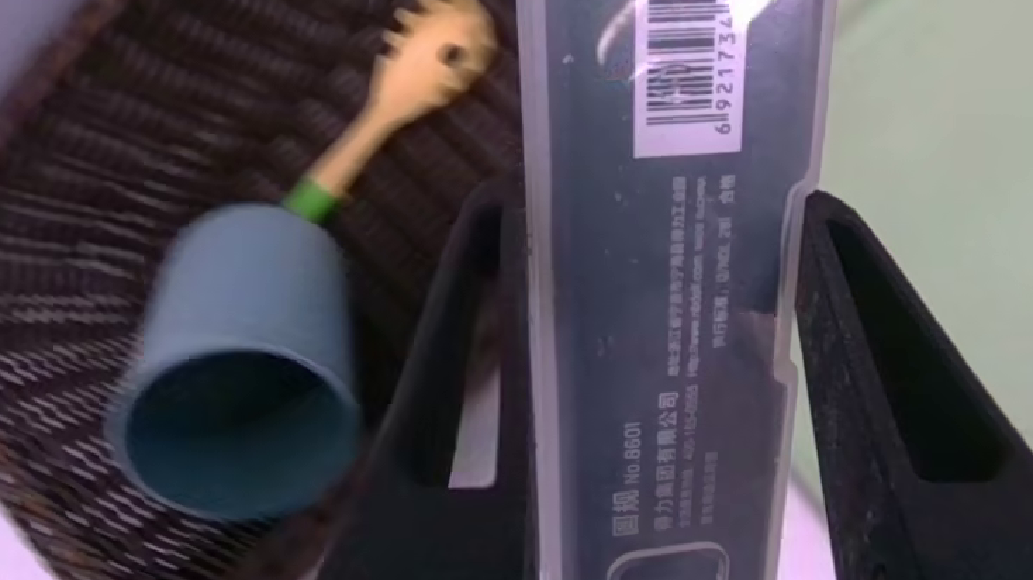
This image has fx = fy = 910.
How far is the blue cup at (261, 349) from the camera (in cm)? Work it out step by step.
Actual size ~ 11.1 cm
Endpoints: (204, 516), (307, 221)
Size in pixels = sqrt((307 - 204)**2 + (516 - 221)**2) = 312 px
Distance from the camera = focal length * actual size / size in pixels = 910 * 11.1 / 312 = 32.4 cm
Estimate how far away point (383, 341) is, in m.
0.379
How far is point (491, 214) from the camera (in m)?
0.130
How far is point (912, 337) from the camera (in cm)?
10.8
